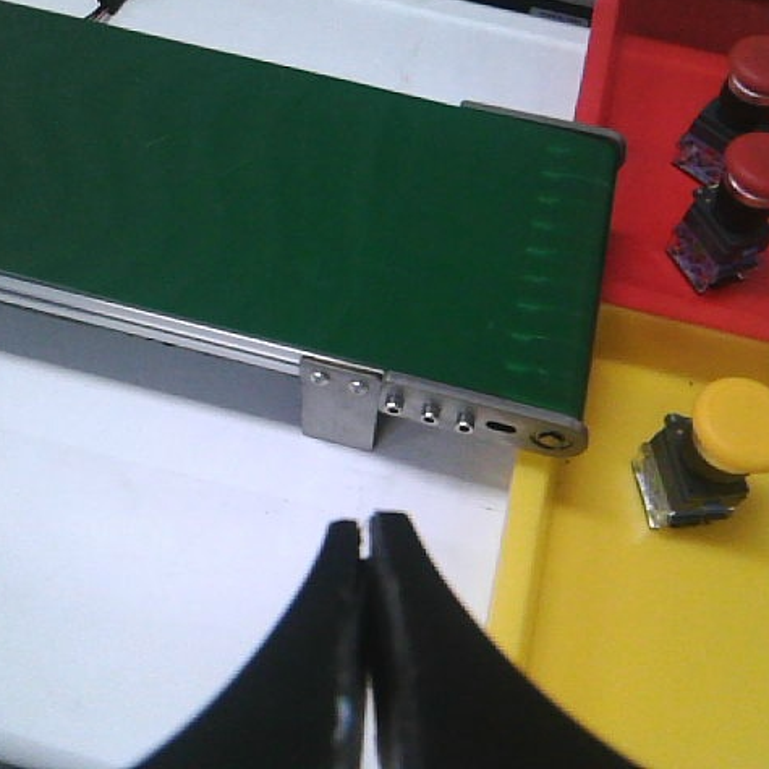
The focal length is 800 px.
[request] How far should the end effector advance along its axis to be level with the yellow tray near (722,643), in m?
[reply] ~0.165 m
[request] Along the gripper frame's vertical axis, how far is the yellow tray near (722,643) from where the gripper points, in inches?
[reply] down: 5.8 in
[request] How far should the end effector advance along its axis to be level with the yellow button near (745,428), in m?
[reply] ~0.164 m
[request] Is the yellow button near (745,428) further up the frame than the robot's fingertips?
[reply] yep
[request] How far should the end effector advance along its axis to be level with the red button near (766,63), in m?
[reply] ~0.314 m
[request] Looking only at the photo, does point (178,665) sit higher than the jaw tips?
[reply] nope
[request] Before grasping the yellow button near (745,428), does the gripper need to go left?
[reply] nope
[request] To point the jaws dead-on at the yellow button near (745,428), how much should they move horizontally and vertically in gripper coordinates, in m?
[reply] right: 0.132 m, down: 0.052 m
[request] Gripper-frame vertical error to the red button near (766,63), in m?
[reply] up: 0.069 m
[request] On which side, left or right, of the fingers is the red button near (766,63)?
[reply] right
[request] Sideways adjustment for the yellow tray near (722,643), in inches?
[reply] right: 5.5 in
